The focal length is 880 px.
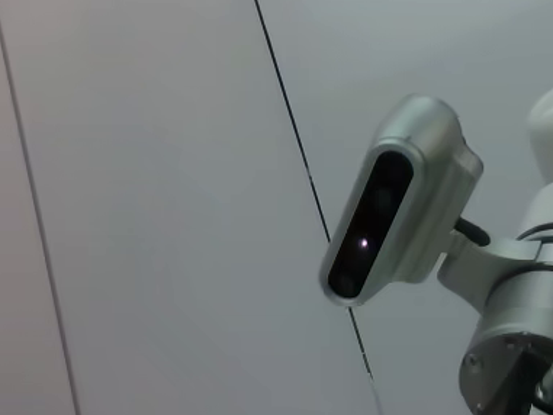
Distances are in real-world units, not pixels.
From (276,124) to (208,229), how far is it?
23.5cm

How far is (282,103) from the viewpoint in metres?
1.03

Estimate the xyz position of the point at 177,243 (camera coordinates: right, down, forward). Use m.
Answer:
(-0.084, 0.030, 0.756)

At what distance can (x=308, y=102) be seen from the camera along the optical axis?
1028 millimetres

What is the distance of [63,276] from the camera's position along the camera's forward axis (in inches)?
24.68

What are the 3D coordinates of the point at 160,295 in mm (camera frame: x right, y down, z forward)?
(-92, 70, 711)

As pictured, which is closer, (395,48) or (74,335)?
(74,335)

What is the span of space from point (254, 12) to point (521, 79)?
1.081ft

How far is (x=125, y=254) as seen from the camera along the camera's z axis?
2.271 ft

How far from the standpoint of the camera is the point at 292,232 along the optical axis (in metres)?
0.94

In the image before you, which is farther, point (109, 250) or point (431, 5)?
point (431, 5)

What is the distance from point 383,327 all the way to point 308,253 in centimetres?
11.6

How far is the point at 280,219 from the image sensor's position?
0.93m

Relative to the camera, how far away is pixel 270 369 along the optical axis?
807 mm

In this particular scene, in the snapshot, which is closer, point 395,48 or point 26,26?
point 26,26

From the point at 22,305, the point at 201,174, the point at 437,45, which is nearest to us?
the point at 22,305

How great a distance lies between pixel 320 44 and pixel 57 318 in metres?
0.54

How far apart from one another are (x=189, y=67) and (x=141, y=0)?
7.8cm

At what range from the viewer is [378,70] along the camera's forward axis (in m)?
0.99

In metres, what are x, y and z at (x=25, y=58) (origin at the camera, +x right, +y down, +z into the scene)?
(-0.189, -0.113, 0.677)

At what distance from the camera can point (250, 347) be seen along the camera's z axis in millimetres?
793

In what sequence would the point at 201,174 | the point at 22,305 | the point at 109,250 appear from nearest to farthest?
the point at 22,305, the point at 109,250, the point at 201,174

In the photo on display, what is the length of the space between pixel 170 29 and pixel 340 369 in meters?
0.39
